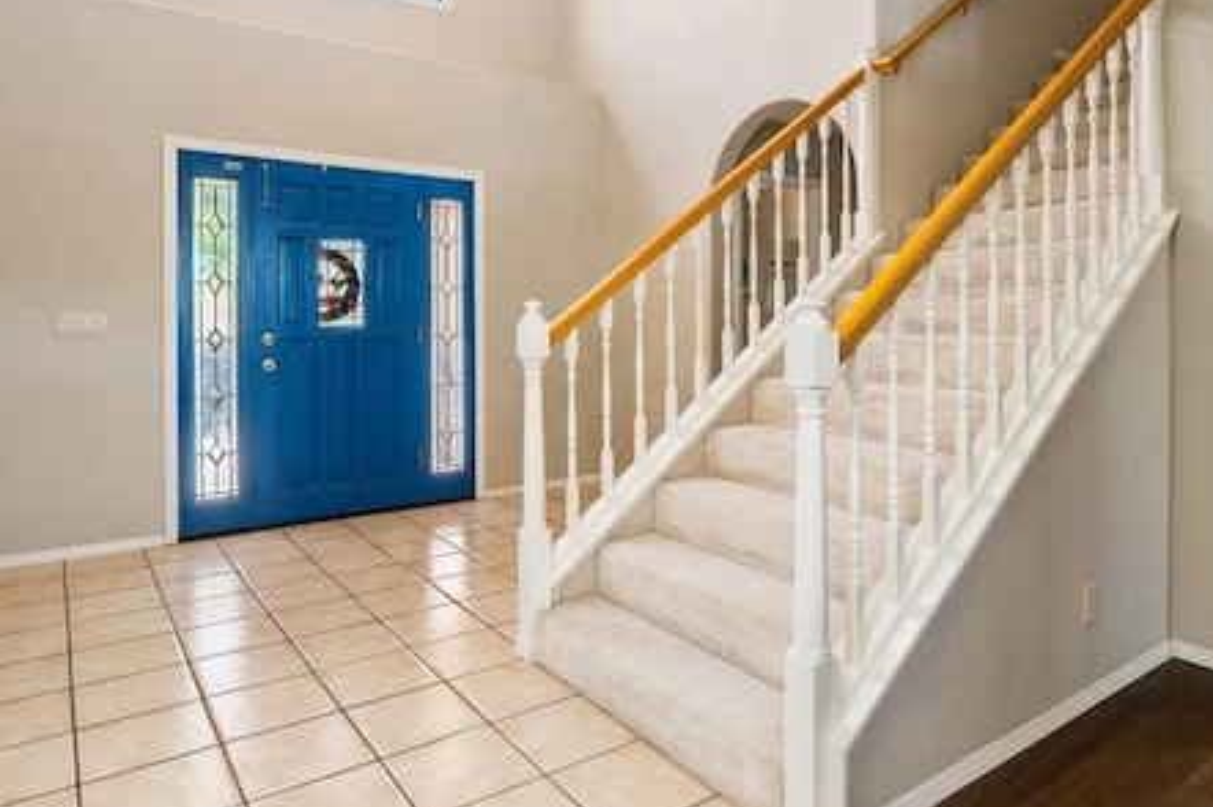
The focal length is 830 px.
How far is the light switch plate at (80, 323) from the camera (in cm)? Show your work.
Opposite edges: (53, 323), (108, 323)
Physical size: about 28.1 cm
Apparent size = 108 - 53 = 55 px
Distance = focal length * physical size / apparent size = 830 * 28.1 / 55 = 424.1 cm
